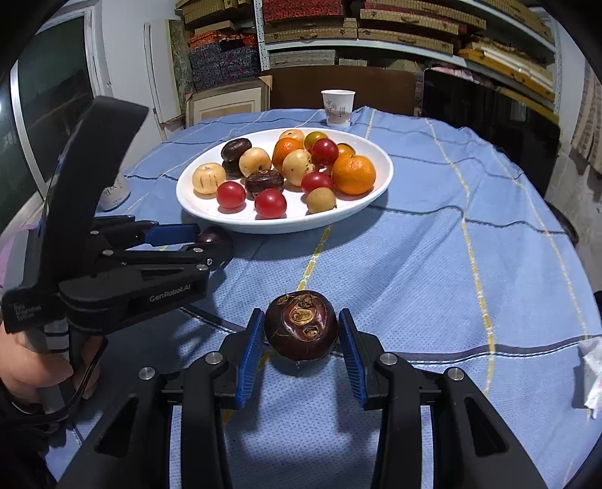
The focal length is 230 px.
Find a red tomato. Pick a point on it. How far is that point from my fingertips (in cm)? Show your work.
Where the fingertips would meet: pixel (304, 320), depth ~ 12.9 cm
Red tomato: pixel (270, 202), depth ~ 20.0 cm
Ahead = object depth - fingertip depth = 20.0 - 12.9 = 7.1 cm
Right of the fingertips ~ -2.9 cm
Down from the fingertips ~ -8.4 cm
Straight-line distance = sqrt(ahead**2 + right**2 + down**2) = sqrt(7.1**2 + (-2.9)**2 + (-8.4)**2) = 11.4 cm
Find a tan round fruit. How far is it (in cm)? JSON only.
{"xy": [210, 175], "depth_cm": 23.4}
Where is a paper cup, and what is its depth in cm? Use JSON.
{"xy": [337, 100], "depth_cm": 40.0}
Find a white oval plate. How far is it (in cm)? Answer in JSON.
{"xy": [243, 221], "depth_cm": 17.2}
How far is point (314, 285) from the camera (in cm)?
17.5
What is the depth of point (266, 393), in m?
0.120
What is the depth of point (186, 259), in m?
0.126
